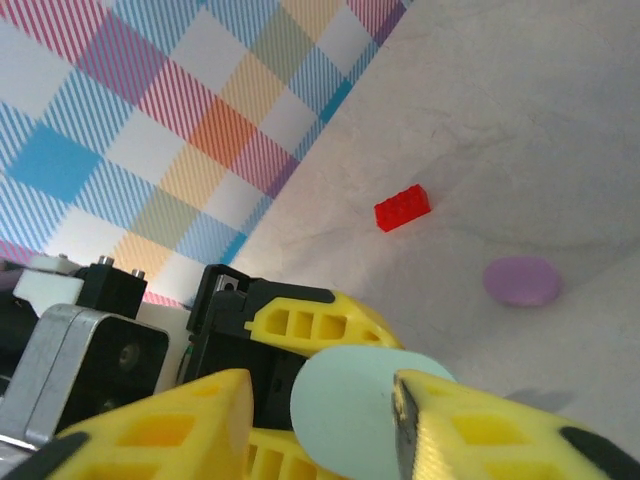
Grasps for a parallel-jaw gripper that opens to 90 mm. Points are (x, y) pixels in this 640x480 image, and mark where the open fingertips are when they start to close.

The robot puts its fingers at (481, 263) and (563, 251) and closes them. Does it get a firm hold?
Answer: No

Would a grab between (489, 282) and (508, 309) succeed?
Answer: No

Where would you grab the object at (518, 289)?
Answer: [[520, 319], [526, 255]]

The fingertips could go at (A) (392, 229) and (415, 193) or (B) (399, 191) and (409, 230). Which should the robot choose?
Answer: B

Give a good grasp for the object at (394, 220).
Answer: [[376, 231], [434, 192]]

